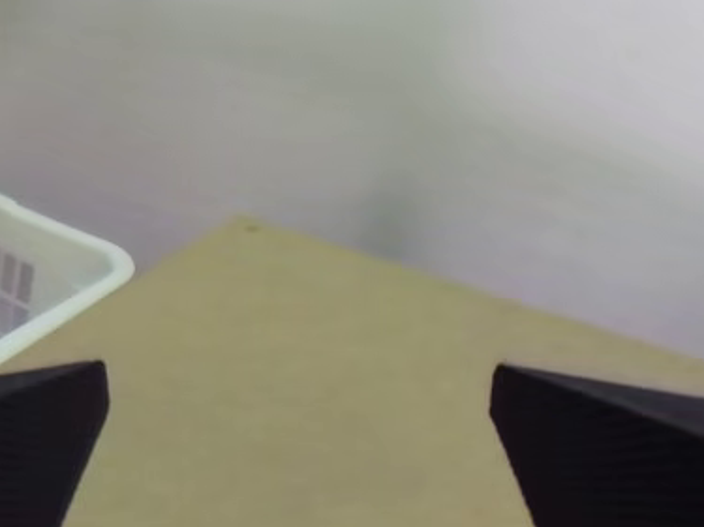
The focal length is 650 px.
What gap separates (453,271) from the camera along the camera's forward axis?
66.2 cm

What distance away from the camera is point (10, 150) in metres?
0.708

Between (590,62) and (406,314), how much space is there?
30.4 cm

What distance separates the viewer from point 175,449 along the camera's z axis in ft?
0.960

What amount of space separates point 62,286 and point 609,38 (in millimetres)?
543

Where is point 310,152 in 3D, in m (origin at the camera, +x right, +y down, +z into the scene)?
(-0.041, -0.112, 0.648)

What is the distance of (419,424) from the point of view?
36.2cm

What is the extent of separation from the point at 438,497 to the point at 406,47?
0.436 meters

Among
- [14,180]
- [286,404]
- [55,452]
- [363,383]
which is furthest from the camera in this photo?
[14,180]

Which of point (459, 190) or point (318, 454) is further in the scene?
point (459, 190)

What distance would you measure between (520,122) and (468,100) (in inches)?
2.20

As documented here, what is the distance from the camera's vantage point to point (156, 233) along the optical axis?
0.708 m

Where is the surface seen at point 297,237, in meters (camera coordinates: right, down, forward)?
(-0.050, -0.024, 0.594)

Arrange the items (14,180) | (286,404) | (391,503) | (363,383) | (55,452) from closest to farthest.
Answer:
(55,452) → (391,503) → (286,404) → (363,383) → (14,180)

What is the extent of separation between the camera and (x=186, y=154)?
671 mm

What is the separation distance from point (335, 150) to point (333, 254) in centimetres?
12.4

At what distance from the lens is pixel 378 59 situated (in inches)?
23.89

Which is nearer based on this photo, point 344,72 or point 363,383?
point 363,383

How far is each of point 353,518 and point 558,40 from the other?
479mm

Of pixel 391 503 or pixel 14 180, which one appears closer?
pixel 391 503

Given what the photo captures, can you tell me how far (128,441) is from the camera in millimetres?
287

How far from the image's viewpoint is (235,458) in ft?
0.980

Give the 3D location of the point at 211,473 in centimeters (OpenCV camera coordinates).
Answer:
(-6.3, 9.8, 28.4)
